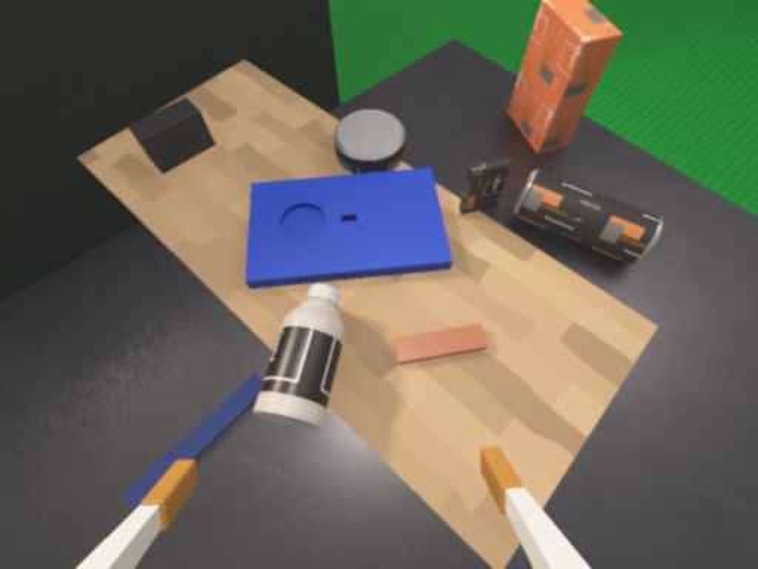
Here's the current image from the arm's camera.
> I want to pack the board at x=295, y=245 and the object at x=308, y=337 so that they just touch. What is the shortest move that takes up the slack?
~2.4 centimeters
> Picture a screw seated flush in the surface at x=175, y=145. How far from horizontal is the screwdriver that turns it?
~0°
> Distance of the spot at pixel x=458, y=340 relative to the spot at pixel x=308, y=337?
~14.1 centimeters
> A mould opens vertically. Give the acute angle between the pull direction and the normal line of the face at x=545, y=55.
~90°
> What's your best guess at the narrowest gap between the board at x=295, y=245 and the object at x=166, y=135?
~10.0 centimeters
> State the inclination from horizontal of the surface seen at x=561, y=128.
~90°
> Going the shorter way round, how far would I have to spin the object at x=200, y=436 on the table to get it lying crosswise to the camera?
~47°
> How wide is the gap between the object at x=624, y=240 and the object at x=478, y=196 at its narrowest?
~1.9 centimeters
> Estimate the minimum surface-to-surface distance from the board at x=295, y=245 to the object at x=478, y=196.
~2.4 centimeters
